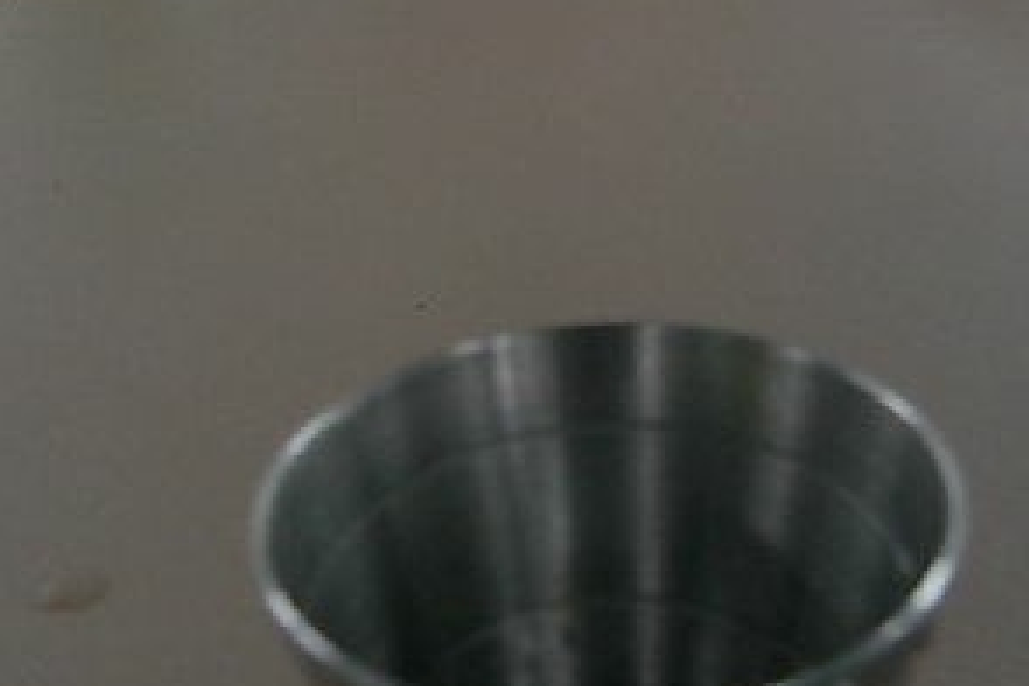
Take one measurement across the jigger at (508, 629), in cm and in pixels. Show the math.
True size ≈ 5.3 cm
Endpoints: (281, 629), (929, 629)
Size in pixels = 929 - 281 = 648 px
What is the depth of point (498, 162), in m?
0.474
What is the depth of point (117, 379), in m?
0.368
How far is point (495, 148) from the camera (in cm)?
48.3
